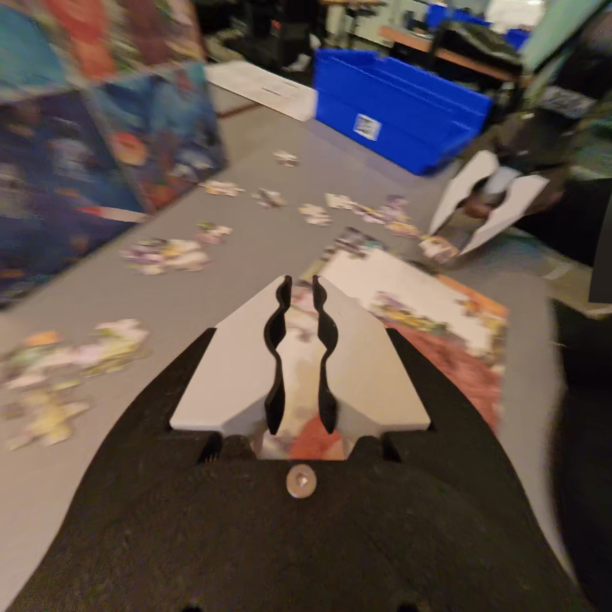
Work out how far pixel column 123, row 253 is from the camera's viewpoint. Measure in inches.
9.6 inches

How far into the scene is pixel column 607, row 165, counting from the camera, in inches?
125.3 inches

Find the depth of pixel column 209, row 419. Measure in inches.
2.6 inches

